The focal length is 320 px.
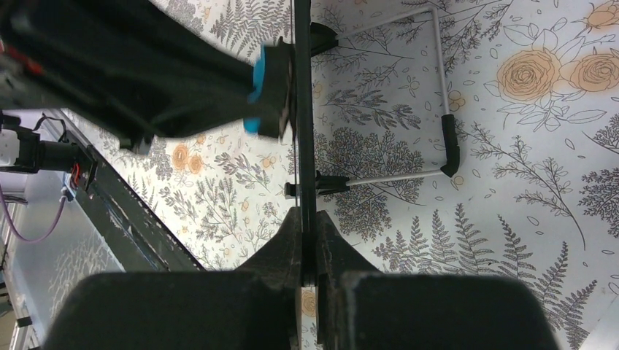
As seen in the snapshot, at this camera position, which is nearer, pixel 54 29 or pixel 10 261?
pixel 54 29

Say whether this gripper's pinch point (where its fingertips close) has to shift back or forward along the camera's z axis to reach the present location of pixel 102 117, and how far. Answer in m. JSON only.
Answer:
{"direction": "forward", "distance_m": 0.031}

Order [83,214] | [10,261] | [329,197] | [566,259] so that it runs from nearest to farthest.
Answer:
[566,259] → [329,197] → [83,214] → [10,261]

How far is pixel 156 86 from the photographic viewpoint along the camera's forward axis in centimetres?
18.0

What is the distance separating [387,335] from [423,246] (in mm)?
260

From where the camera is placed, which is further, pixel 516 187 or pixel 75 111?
pixel 516 187

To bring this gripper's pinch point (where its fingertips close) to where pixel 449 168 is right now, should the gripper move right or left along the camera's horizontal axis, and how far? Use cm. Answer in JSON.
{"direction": "right", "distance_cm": 11.4}

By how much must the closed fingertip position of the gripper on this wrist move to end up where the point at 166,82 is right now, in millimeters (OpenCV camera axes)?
(-78, -70, 21)

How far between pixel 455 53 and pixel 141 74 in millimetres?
240

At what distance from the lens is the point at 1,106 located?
0.668ft

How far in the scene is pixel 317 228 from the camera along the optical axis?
115mm

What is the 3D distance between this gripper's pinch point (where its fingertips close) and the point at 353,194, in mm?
168

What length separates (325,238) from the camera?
0.105 meters

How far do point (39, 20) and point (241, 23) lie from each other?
320mm

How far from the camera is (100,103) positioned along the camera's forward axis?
174mm

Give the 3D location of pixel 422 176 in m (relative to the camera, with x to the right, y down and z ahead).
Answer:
(0.095, -0.003, 0.274)

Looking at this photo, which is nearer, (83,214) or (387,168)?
(387,168)

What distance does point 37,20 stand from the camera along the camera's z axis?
0.131m

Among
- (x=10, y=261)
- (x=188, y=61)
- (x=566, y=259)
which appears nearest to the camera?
(x=188, y=61)

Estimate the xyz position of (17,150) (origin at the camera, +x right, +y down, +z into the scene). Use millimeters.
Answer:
(-544, -53, 579)

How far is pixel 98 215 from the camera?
616mm

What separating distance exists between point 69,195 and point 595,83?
35.45 inches

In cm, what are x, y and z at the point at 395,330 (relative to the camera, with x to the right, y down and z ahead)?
(0.8, 1.5, 3.1)

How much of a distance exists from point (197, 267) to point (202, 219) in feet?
0.221

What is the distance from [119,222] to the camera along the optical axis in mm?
567

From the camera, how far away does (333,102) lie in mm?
332

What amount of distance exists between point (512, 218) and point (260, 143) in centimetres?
27.1
